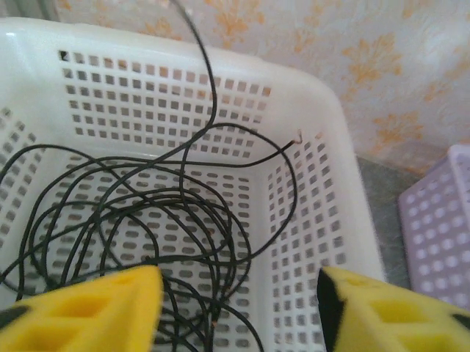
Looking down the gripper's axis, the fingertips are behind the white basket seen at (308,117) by 6 in.
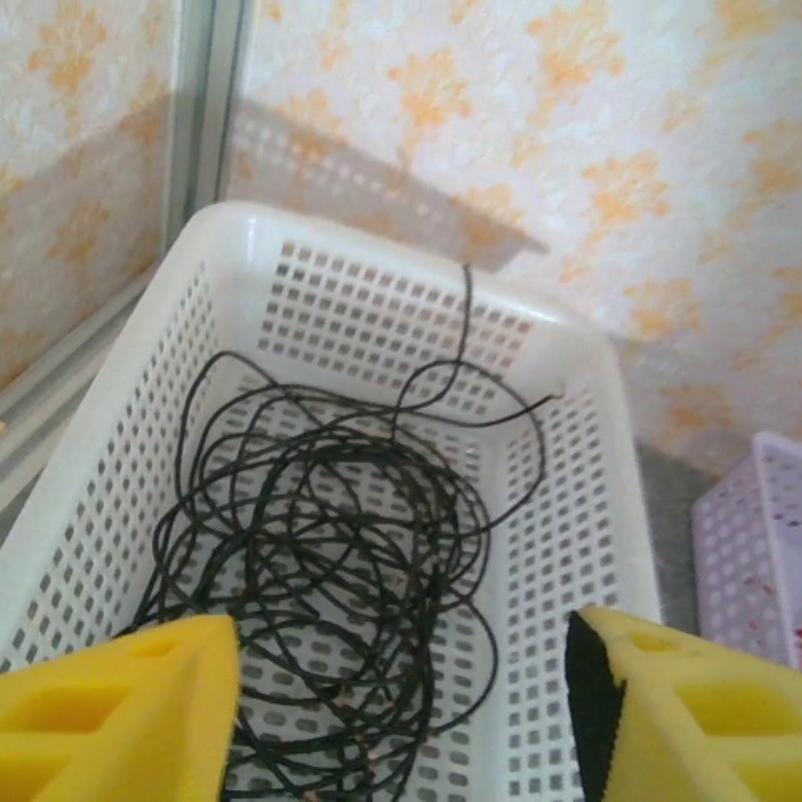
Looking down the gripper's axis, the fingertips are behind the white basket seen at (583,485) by 9 in.
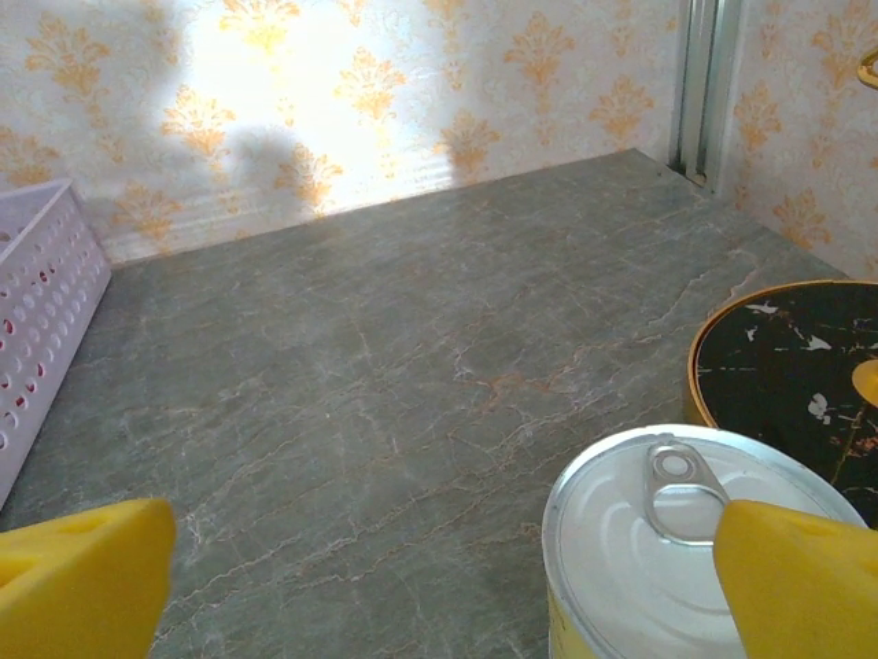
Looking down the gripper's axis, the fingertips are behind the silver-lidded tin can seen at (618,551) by 1 in.
